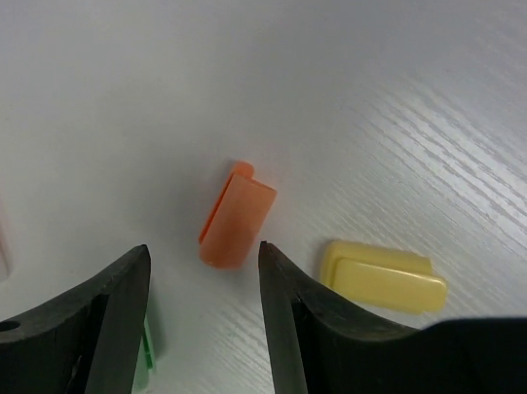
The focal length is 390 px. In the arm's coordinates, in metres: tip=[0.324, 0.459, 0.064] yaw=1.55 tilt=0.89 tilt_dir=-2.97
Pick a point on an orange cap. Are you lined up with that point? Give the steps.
Orange cap: at (240, 211)
Going straight down, the gripper lands at: (210, 248)
Gap right in the picture ≈ 0.014 m
Gap up in the picture ≈ 0.015 m
Picture right, in the arm's axes = (cos(yaw), sin(yaw)) = (cos(1.55), sin(1.55)) = (0.021, 1.000)
Picture up, in the arm's axes = (-sin(yaw), cos(yaw)) = (-1.000, 0.021)
Move = gap right * picture right + gap up * picture up = 0.014 * (0.021, 1.000) + 0.015 * (-1.000, 0.021) = (-0.015, 0.014) m
Target = tip + move = (0.324, 0.459) + (-0.015, 0.014) = (0.309, 0.473) m
Length of the move = sqrt((-0.015)^2 + 0.014^2) = 0.021 m
Lined up (within 0.02 m)? 0.021 >= 0.02, so no
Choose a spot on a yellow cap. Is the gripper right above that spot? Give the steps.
Yellow cap: at (385, 277)
Going straight down, the gripper lands at: (210, 248)
Gap right in the picture ≈ 0.068 m
Gap up in the picture ≈ -0.011 m
Picture right, in the arm's axes = (cos(yaw), sin(yaw)) = (cos(1.55), sin(1.55)) = (0.021, 1.000)
Picture up, in the arm's axes = (-sin(yaw), cos(yaw)) = (-1.000, 0.021)
Move = gap right * picture right + gap up * picture up = 0.068 * (0.021, 1.000) + (-0.011) * (-1.000, 0.021) = (0.012, 0.068) m
Target = tip + move = (0.324, 0.459) + (0.012, 0.068) = (0.336, 0.527) m
Length of the move = sqrt(0.012^2 + 0.068^2) = 0.069 m
Lined up (within 0.02 m)? 0.069 >= 0.02, so no
